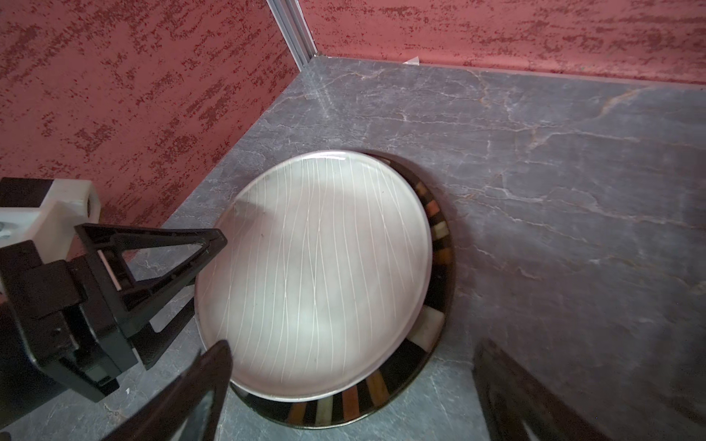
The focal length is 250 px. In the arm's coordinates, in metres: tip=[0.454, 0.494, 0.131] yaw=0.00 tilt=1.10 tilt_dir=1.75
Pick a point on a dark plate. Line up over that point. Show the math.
Dark plate: pixel (439, 248)
Going straight down, the gripper lands at: (393, 375)
Gap right in the image ~ 0.044 m
Gap up in the image ~ 0.078 m
Image right, in the arm's axes = (cos(yaw), sin(yaw)) = (cos(0.00), sin(0.00)) = (1.000, 0.000)
Image up, in the arm's axes = (-sin(yaw), cos(yaw)) = (0.000, 1.000)
Move = gap right * image right + gap up * image up = 0.044 * (1.000, 0.000) + 0.078 * (0.000, 1.000) = (0.044, 0.078) m
Target = tip + move = (0.454, 0.494) + (0.044, 0.078) = (0.498, 0.572) m
Distance to move = sqrt(0.044**2 + 0.078**2) = 0.090 m
Lined up already (within 0.02 m)? 0.090 >= 0.02, so no
